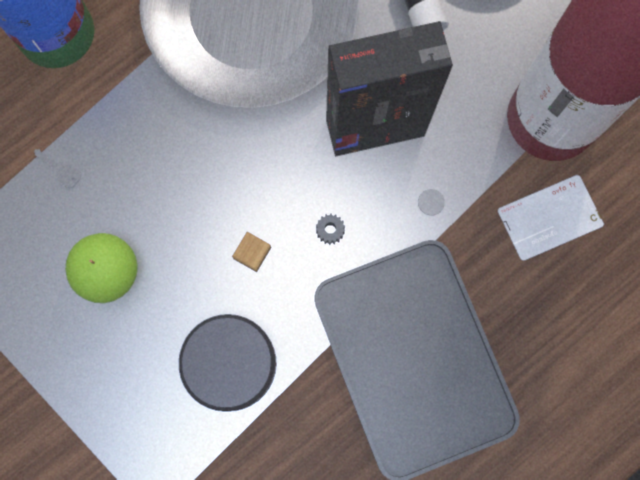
**Question:** Guess how far the box at (385,87) is from the lens. Round it. Say it as you would aloud.
**Answer:** Sixty-seven centimetres

**Question:** need distance the can at (227,363) to the card at (550,217)
Round it. Say it as you would aloud.
**Answer:** Thirty-three centimetres

**Question:** Q: distance between the surface at (385,132) and the surface at (248,51)? Round it. Say it as you would aloud.
**Answer:** Sixteen centimetres

**Question:** Give the depth of the card at (550,217) relative to the camera. Round it. Say it as you would aloud.
**Answer:** Eighty-two centimetres

**Question:** Depth estimate for the tray at (415,360), please. Round it. Say it as you would aloud.
**Answer:** Seventy-nine centimetres

**Question:** What depth would a depth sensor at the camera report for the can at (227,363)? Round it. Say it as you would aloud.
**Answer:** Seventy-six centimetres

